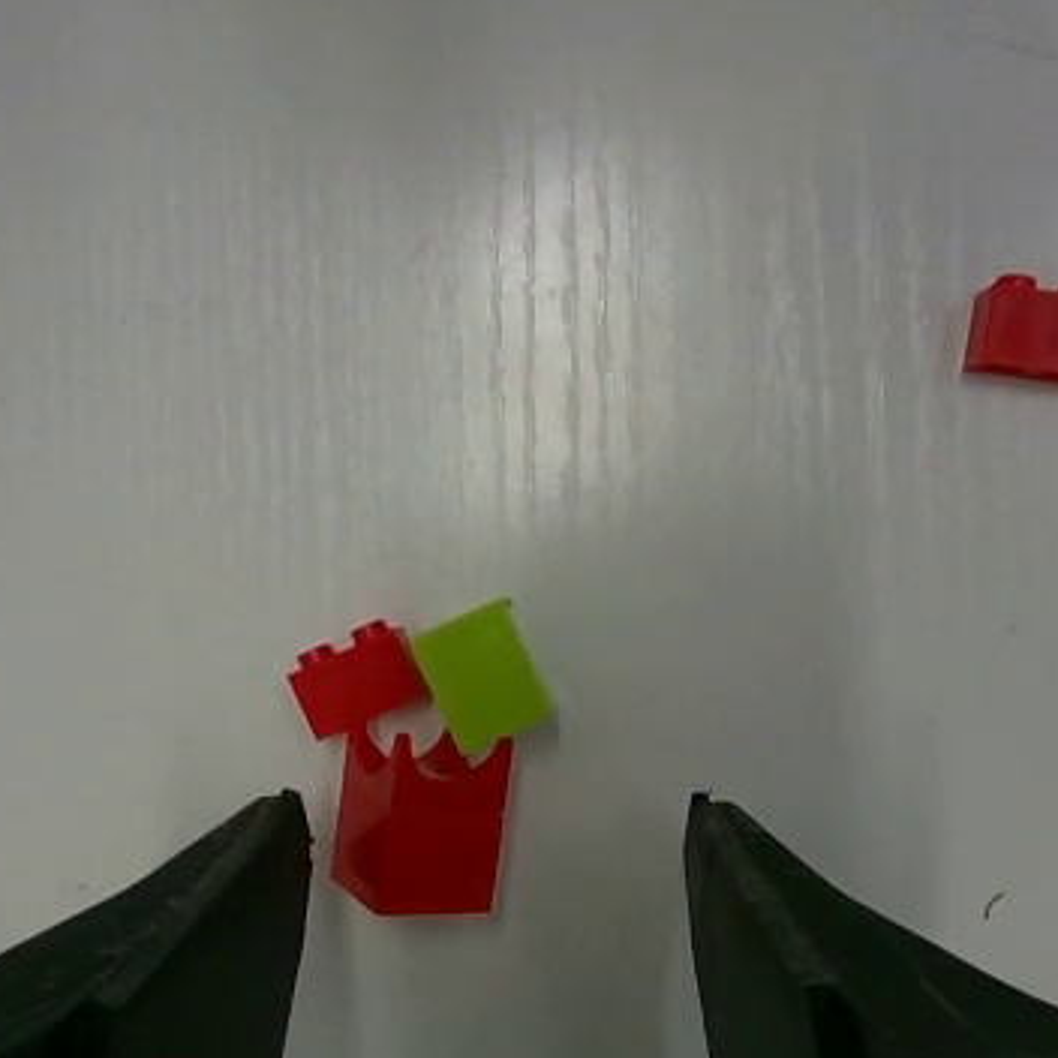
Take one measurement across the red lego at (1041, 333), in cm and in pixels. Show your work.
Real size ≈ 1.0 cm
Edges: (1035, 377), (1047, 293)
Apparent size = sqrt((1047 - 1035)^2 + (377 - 293)^2) = 85 px
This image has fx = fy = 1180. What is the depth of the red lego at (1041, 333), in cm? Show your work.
Distance from the camera = focal length * real size / apparent size = 1180 * 1.0 / 85 = 13.9 cm
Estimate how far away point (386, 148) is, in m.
0.152
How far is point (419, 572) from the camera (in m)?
0.158
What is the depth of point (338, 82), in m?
0.152
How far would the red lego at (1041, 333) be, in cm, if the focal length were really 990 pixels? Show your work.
Distance from the camera = focal length * real size / apparent size = 990 * 1.0 / 85 = 11.6 cm
